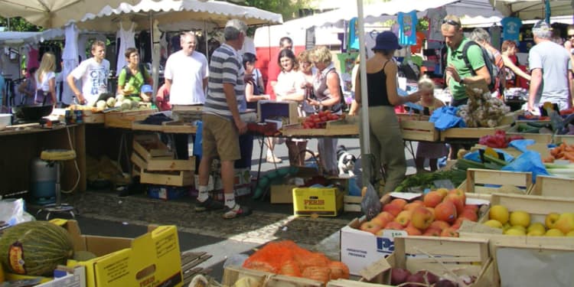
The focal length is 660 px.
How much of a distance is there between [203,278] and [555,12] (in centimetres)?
1477

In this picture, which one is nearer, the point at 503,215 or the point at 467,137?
the point at 503,215

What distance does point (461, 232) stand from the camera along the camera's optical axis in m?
3.21

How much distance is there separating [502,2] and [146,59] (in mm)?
7810

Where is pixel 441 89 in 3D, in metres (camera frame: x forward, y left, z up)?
(11.85, -2.79, 0.98)

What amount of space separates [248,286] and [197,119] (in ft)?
18.1

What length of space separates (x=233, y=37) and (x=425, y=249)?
4042 millimetres

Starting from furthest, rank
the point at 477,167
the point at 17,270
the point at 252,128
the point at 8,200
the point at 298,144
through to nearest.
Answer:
the point at 298,144 → the point at 252,128 → the point at 8,200 → the point at 477,167 → the point at 17,270

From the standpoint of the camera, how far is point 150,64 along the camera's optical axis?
48.6 feet

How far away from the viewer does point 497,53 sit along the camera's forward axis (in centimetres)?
958

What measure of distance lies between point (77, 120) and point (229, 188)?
8.99 feet

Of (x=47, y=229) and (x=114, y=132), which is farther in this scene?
(x=114, y=132)

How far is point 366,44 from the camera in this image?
15.7 m

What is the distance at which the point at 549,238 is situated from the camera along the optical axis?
306 cm

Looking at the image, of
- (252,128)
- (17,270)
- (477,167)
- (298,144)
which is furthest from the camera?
(298,144)

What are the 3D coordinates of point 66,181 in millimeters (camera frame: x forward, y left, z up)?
(8617, 2900, -493)

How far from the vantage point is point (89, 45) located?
24516mm

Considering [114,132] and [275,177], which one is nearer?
[275,177]

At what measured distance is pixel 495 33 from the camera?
1496 centimetres

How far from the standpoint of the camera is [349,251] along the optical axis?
344 cm

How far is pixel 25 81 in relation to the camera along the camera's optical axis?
53.7 feet

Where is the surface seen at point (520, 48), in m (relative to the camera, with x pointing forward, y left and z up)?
(14.83, -5.28, 2.14)

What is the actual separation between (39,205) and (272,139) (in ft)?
14.3
